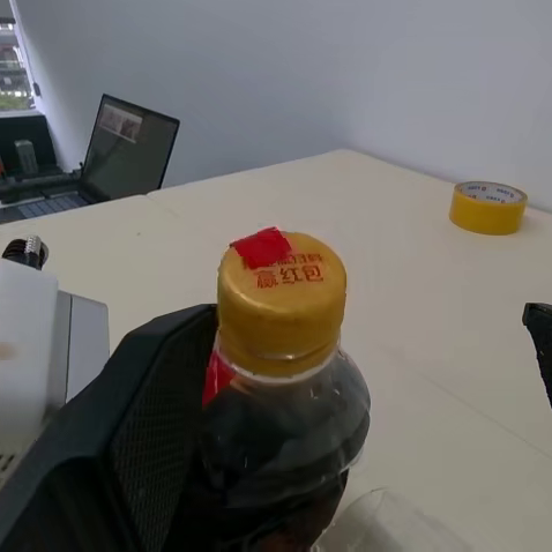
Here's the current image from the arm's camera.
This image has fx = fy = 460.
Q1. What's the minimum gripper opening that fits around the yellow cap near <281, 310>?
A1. 0.026 metres.

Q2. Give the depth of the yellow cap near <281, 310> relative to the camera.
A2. 0.087 metres.

